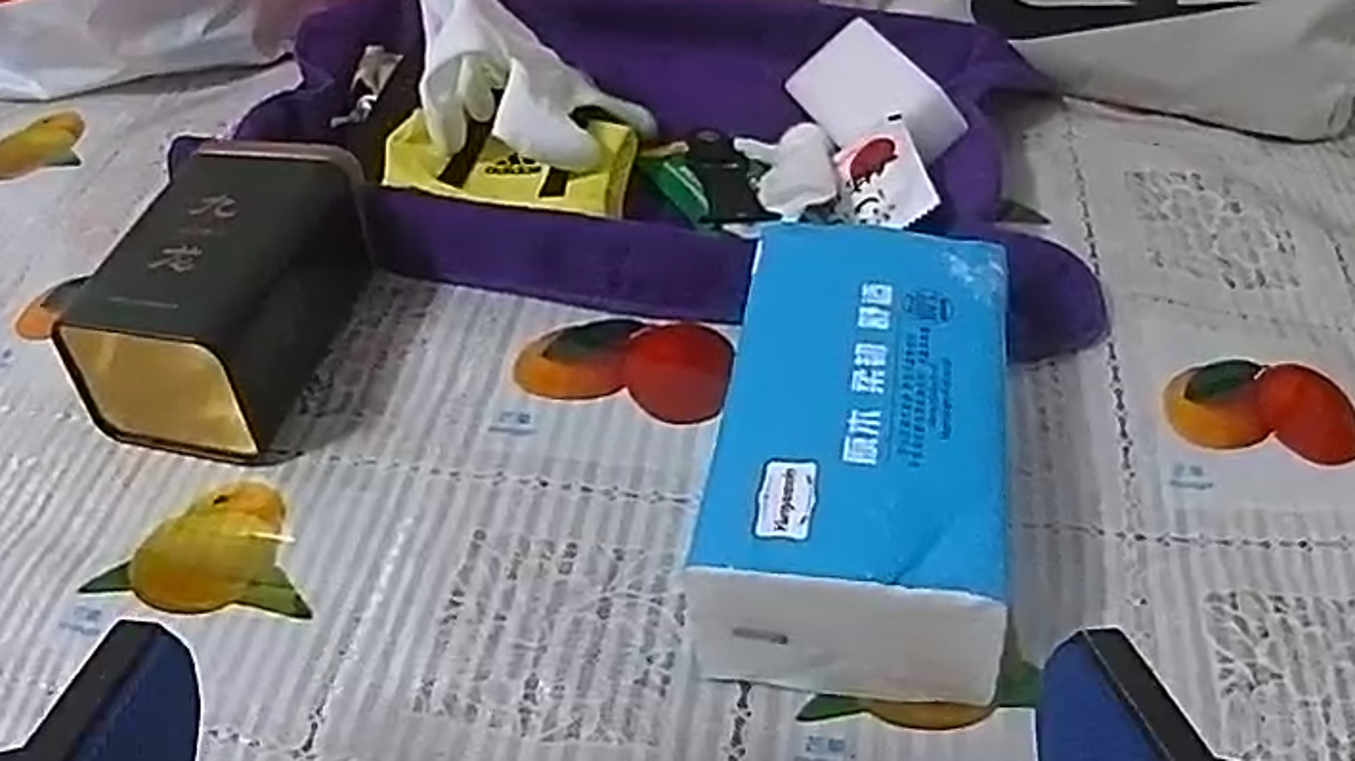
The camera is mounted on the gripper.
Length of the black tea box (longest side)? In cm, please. 14.0 centimeters
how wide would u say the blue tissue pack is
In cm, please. 8.6 centimeters
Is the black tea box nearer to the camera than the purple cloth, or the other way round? the black tea box
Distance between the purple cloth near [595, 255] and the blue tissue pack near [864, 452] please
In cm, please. 16.9 centimeters
